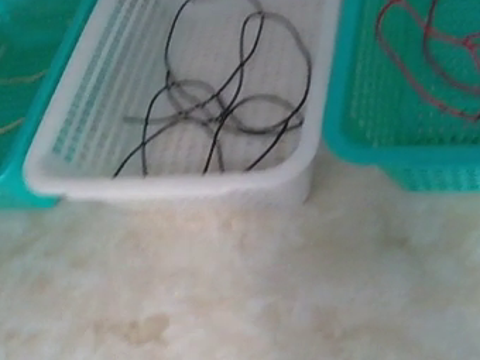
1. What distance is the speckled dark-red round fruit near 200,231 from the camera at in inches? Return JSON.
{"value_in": null}
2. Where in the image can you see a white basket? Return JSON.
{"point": [172, 180]}
